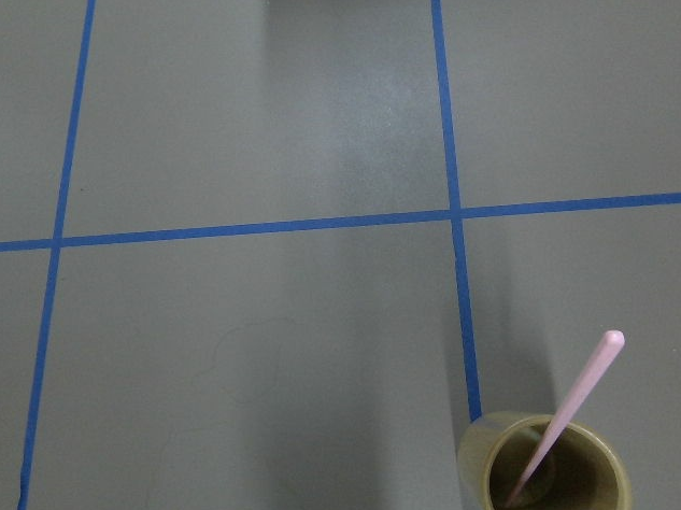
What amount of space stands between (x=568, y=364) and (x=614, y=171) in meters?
0.181

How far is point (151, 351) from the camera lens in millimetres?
465

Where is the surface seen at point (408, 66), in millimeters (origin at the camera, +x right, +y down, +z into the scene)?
(69, -194, 510)

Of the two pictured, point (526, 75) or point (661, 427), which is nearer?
point (661, 427)

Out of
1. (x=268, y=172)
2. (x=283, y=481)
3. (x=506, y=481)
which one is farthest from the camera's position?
(x=268, y=172)

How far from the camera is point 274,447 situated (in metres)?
0.428

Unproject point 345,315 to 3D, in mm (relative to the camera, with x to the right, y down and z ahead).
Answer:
(5, 55, 450)

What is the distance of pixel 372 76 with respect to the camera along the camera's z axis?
51.2cm

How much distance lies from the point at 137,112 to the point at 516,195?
40.3cm

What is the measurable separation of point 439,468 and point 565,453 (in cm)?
9.8

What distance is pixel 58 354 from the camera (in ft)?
1.563

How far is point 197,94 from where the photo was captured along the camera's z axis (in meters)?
0.534

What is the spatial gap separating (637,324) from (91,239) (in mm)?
514

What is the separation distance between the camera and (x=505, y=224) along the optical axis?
1.487 ft

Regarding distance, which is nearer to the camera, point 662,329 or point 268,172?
point 662,329

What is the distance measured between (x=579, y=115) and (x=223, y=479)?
0.463m

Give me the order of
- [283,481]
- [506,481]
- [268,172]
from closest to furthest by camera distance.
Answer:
1. [506,481]
2. [283,481]
3. [268,172]

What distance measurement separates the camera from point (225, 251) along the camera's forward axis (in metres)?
0.482

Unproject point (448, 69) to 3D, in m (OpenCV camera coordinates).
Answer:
(0.109, -0.188, 0.503)

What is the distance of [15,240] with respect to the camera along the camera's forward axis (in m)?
0.517

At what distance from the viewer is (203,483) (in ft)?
1.405

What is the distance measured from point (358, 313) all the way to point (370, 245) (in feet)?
0.212

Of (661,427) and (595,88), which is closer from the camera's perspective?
(661,427)
